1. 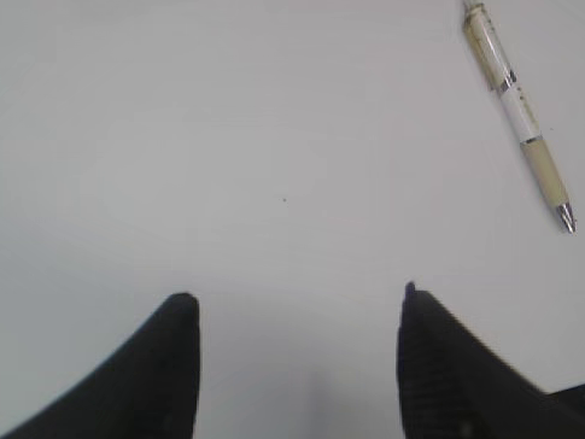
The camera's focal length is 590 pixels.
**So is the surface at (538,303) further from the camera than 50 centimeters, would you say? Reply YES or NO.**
NO

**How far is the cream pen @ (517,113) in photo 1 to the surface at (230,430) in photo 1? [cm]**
22.8

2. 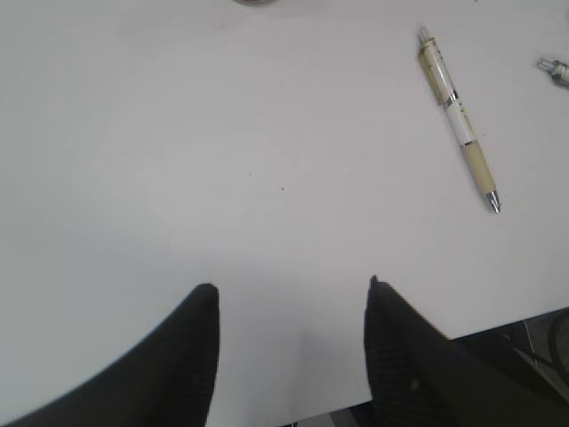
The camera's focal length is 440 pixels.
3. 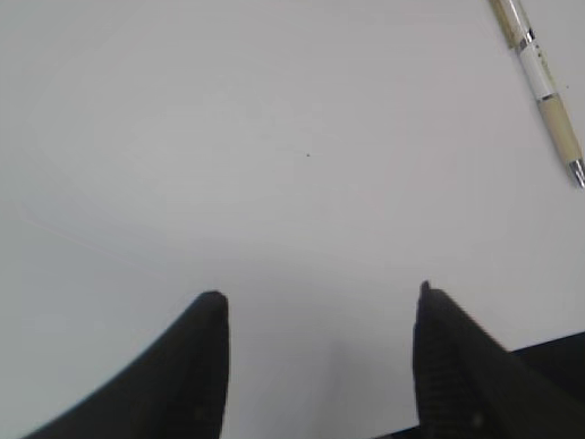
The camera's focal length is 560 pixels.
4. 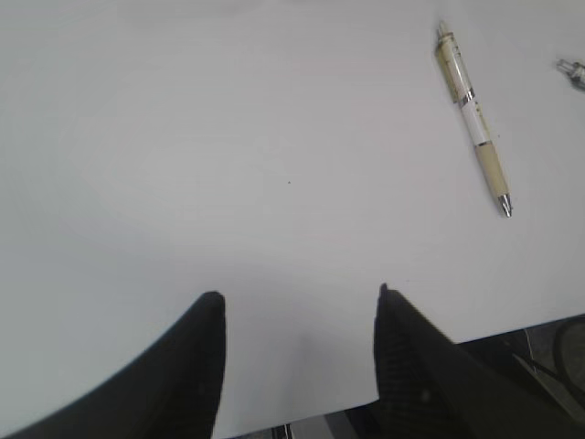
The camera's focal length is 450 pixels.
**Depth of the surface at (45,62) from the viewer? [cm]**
30.4

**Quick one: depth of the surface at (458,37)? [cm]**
33.5

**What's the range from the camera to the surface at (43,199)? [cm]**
29.6

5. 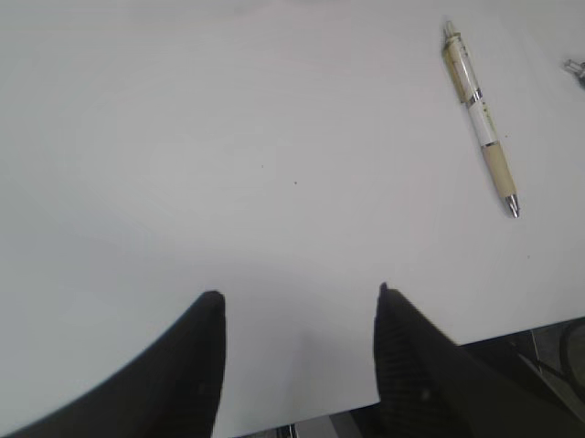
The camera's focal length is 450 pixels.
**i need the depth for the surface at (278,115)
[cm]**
31.6

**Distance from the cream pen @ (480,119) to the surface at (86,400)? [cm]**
31.2

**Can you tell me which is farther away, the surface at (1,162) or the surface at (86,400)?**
surface at (1,162)

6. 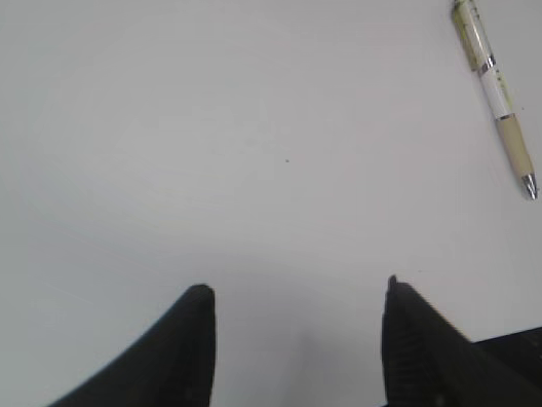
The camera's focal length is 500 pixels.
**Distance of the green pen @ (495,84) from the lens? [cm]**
31.3

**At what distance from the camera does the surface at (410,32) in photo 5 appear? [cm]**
33.0

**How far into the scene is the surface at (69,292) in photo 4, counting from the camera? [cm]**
29.2

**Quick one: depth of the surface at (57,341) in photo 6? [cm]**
30.0

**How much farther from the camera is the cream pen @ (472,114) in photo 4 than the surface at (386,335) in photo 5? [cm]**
21.4

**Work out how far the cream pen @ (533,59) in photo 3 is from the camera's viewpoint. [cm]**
30.9

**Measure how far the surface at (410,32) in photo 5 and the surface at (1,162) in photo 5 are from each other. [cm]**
29.5

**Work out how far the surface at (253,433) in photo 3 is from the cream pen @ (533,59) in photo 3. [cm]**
25.7

